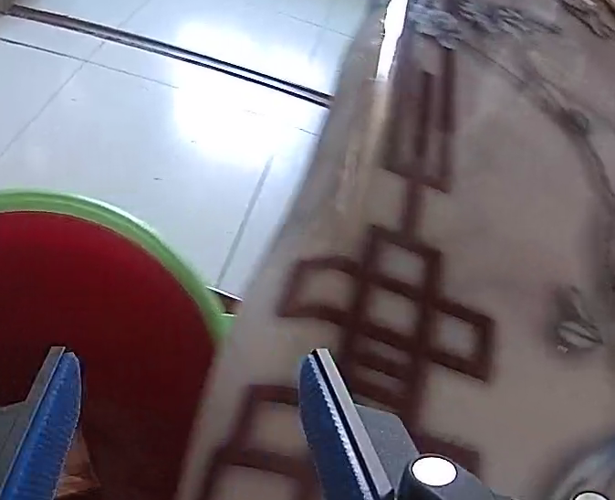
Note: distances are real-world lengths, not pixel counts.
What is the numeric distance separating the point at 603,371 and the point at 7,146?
130.7 cm

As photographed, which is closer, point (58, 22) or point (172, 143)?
point (172, 143)

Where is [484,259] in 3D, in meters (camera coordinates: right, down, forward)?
(0.096, 0.005, 0.294)

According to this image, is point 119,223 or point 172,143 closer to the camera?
point 119,223

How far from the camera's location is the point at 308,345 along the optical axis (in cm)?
23.5

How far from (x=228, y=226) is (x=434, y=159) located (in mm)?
940

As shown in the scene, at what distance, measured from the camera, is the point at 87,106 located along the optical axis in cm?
134.1

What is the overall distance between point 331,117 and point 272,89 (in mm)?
1263

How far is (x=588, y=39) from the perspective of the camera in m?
0.571

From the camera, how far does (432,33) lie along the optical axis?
43.9 centimetres

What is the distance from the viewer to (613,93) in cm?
49.6

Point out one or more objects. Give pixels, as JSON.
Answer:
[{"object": "flat brownish scrap", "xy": [79, 464]}]

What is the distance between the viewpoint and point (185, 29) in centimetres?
165.4

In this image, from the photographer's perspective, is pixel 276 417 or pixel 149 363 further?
pixel 149 363

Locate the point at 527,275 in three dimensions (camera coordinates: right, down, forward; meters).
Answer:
(0.124, 0.015, 0.298)

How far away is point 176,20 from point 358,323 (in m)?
1.676

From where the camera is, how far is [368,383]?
23.0cm

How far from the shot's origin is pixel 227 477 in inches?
7.72
